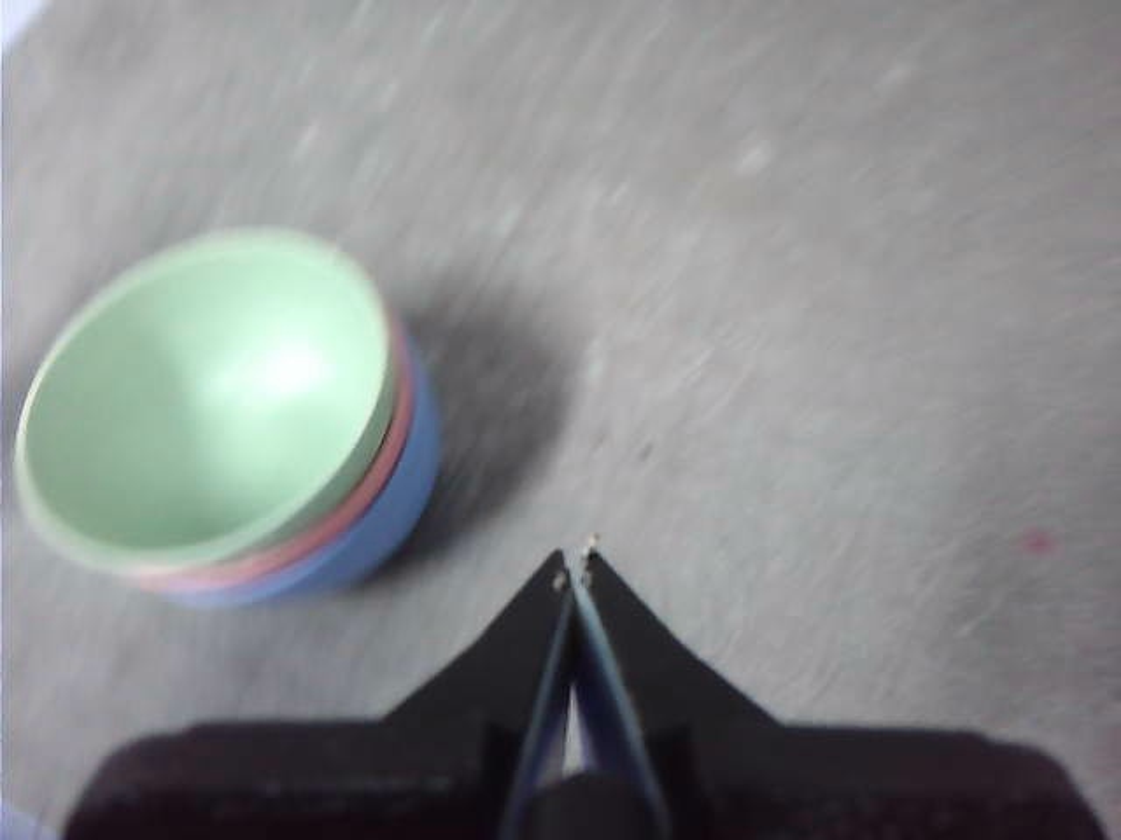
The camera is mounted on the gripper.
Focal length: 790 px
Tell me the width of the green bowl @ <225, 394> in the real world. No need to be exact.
0.15 meters
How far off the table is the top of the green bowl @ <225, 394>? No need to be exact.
0.12 meters
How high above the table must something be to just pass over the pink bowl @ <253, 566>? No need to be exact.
0.10 meters
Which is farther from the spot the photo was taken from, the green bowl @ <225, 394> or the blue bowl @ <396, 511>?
The green bowl
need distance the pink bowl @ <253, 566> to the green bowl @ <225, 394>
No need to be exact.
0.13 meters
